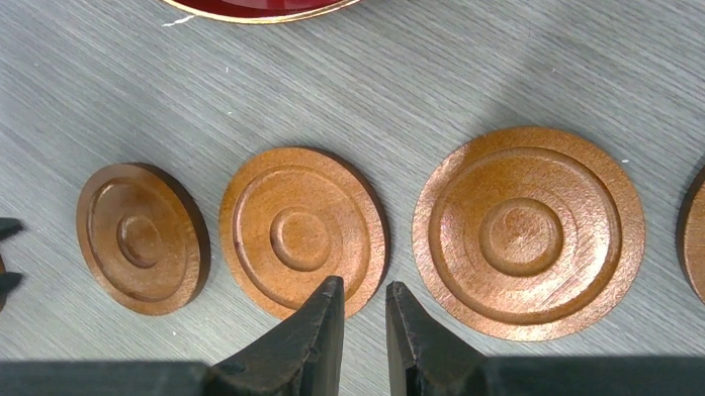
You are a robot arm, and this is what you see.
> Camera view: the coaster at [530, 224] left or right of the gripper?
Pretty sure it's right.
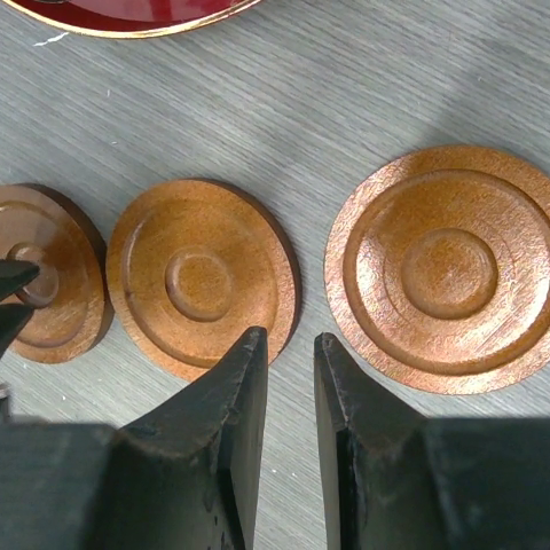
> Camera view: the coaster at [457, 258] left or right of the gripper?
Pretty sure it's right.
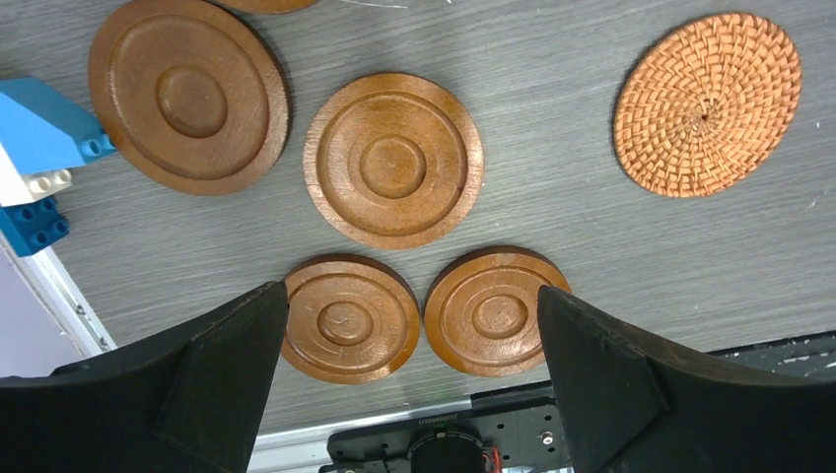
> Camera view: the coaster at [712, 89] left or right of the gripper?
Pretty sure it's right.
